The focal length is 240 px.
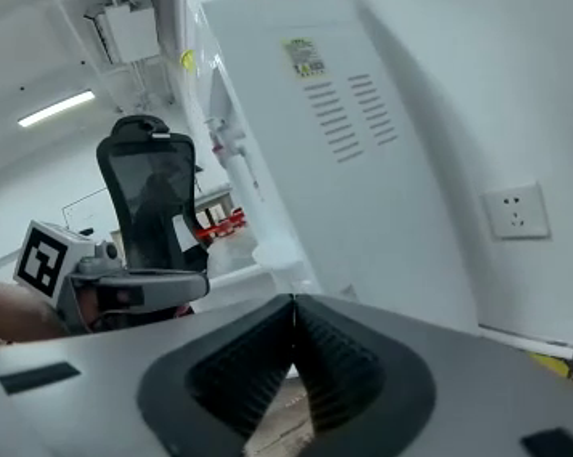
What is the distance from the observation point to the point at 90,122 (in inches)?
134.88

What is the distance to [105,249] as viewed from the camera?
0.244 meters

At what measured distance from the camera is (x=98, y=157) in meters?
0.730

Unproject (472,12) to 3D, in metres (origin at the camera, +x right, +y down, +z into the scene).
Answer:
(0.234, -0.254, 0.175)

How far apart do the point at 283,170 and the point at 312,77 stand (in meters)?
0.142

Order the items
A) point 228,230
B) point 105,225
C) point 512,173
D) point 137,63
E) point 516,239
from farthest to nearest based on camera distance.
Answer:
point 105,225 → point 137,63 → point 228,230 → point 516,239 → point 512,173

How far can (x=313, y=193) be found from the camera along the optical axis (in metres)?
0.295

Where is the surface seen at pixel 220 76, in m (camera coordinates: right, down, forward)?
(-0.091, -0.198, 0.276)

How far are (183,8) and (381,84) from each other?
1.996 meters

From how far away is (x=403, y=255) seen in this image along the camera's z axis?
34.7 centimetres

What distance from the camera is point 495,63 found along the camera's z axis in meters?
0.194

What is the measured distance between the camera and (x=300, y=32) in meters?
0.278

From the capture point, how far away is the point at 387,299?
33.8 centimetres

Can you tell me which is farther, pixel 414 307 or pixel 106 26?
pixel 106 26

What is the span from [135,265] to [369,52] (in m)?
1.016

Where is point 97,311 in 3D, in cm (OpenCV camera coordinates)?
(-17.9, 8.8, 20.4)

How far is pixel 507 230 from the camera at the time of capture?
294 millimetres

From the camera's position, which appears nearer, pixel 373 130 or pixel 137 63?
pixel 373 130

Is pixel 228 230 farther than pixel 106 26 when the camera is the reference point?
No

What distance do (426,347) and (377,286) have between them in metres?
0.283

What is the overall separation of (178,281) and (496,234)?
17.28 inches

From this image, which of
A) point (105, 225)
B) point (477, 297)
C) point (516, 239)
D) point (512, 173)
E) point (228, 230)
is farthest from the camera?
point (105, 225)

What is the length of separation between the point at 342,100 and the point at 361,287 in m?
0.262
